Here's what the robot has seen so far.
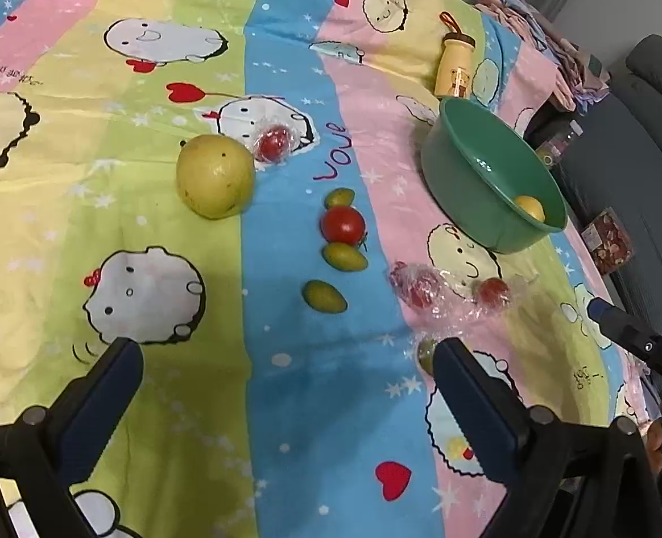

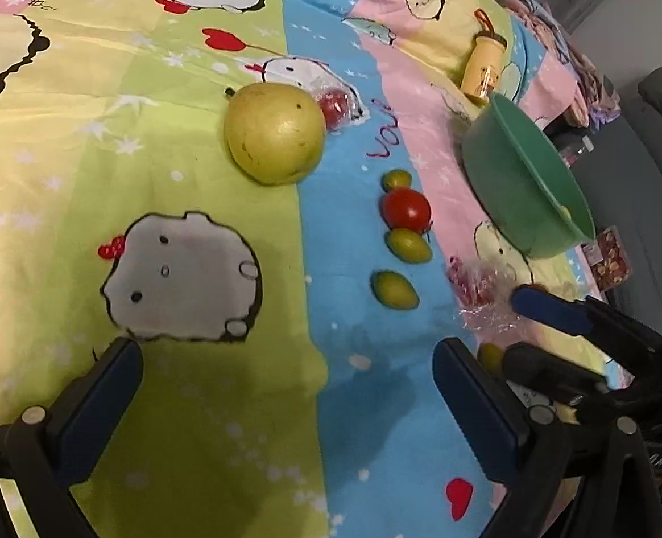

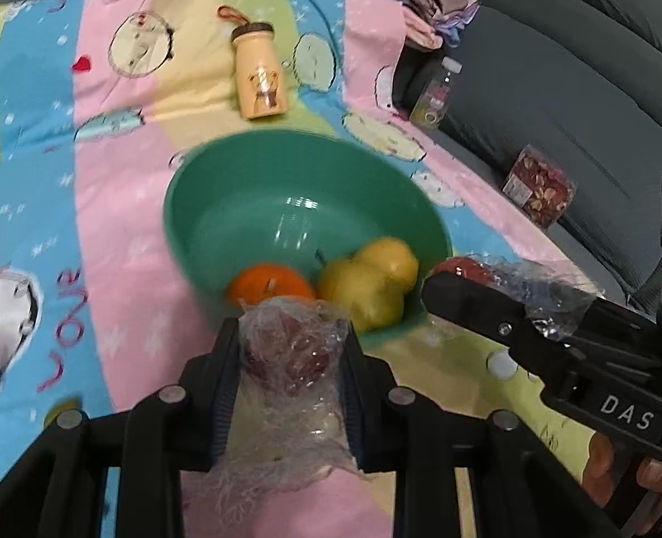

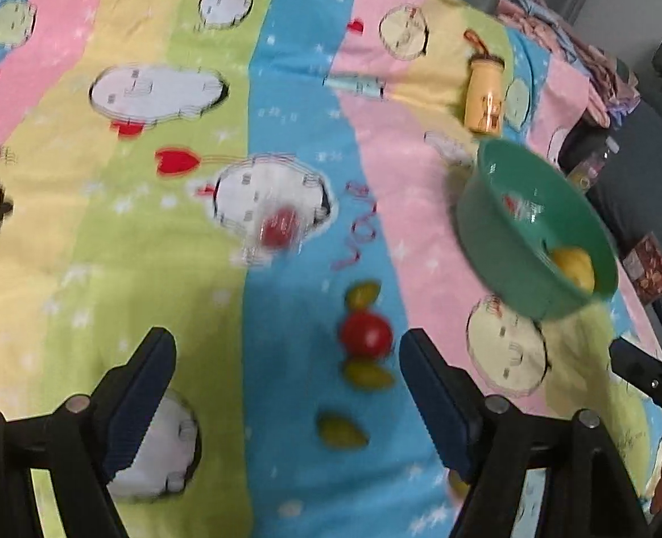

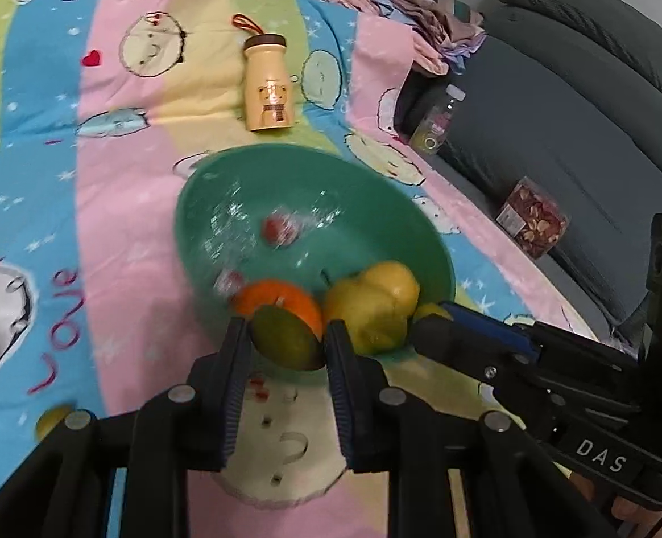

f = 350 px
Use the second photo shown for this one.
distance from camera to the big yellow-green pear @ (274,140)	162 mm
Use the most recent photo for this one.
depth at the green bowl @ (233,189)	275 mm
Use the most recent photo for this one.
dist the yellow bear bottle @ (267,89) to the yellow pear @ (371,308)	350 mm
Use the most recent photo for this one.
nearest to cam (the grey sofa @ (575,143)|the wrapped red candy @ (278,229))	the wrapped red candy
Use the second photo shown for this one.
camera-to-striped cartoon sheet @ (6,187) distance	103 mm
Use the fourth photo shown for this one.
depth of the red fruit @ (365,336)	209 mm
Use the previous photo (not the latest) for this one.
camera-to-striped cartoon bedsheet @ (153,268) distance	206 mm
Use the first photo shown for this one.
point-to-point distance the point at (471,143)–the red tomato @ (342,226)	298 mm
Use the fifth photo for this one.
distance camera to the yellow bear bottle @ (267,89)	417 mm
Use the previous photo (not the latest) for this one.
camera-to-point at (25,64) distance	264 mm
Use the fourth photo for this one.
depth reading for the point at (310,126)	367 mm
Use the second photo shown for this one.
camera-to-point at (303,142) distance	167 mm
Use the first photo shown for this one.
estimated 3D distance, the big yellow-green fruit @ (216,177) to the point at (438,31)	587 mm
